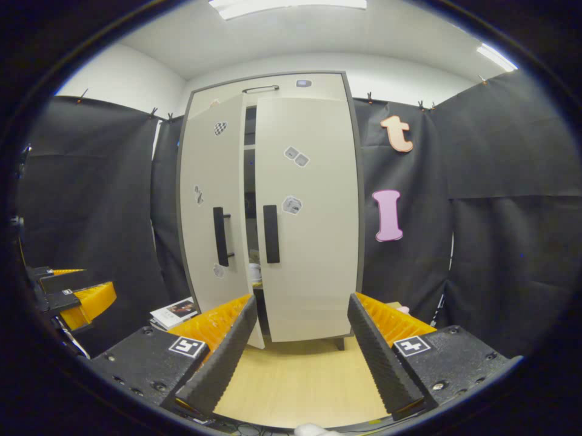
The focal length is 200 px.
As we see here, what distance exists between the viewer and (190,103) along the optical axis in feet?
1.628

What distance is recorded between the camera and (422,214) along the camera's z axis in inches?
36.92

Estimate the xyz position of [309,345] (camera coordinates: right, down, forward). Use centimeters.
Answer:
(6.3, 53.7, 57.1)

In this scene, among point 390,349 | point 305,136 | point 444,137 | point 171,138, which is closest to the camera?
point 390,349

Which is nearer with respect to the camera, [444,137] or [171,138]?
[444,137]

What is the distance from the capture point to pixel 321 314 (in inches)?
18.62

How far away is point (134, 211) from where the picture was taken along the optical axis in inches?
33.25

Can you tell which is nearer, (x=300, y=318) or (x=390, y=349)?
(x=390, y=349)

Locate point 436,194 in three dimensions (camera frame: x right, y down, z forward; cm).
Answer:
(85.7, -16.9, 90.5)

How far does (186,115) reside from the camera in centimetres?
49.4

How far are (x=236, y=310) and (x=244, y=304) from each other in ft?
0.041

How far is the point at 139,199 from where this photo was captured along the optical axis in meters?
0.878

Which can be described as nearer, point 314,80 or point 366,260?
point 314,80

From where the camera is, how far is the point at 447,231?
894 mm

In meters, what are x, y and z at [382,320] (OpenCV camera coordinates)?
(0.057, 0.072, 0.095)

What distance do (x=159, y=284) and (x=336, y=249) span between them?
3.622ft

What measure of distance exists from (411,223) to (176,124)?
5.360ft

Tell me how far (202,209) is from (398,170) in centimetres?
102.3

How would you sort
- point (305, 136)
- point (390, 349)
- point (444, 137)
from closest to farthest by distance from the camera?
point (390, 349)
point (305, 136)
point (444, 137)

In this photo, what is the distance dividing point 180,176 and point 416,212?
114.0 cm

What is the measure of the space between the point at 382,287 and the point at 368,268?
178mm

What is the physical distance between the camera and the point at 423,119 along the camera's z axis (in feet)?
2.888

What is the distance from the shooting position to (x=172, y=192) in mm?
984
